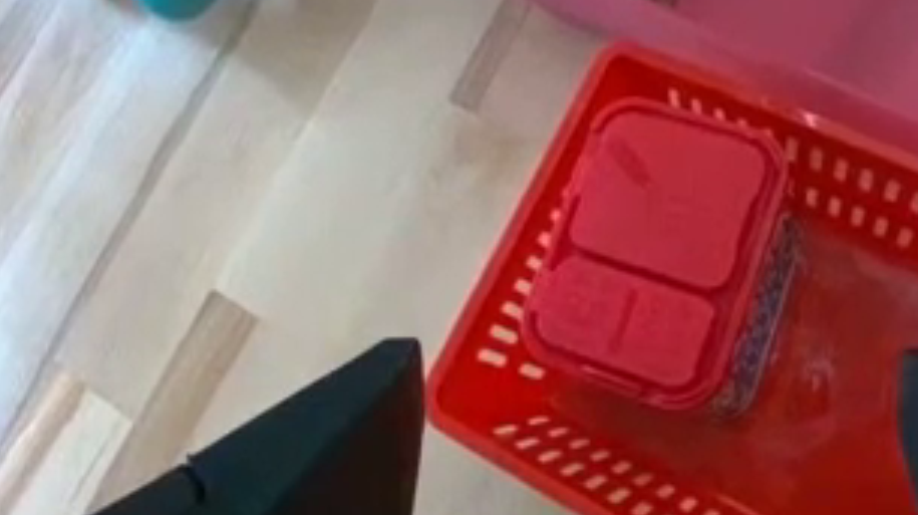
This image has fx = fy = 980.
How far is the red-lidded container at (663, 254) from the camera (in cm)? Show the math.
Actual size ≈ 6.4 cm
Edge pixels: (625, 396), (710, 120)
Size in the image = √((710 - 625)² + (396 - 120)²) = 289 px
Depth = focal length · actual size / size in the image = 980 · 6.4 / 289 = 21.7 cm
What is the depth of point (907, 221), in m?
0.256
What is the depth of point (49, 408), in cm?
34.5
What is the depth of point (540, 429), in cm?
27.1
